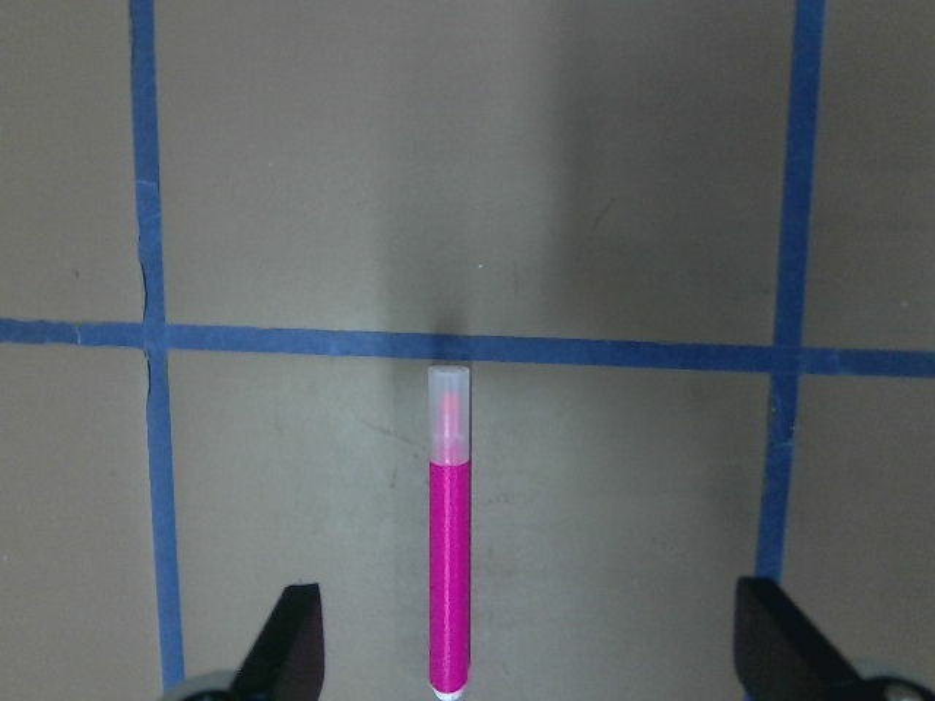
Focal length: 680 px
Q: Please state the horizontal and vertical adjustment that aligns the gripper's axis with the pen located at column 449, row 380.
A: Left 2.2 centimeters and up 3.6 centimeters
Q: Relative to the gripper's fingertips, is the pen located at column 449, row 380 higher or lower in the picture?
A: Higher
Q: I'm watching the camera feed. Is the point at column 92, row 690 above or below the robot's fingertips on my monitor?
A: Below
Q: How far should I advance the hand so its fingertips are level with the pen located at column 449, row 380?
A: About 9.9 centimeters
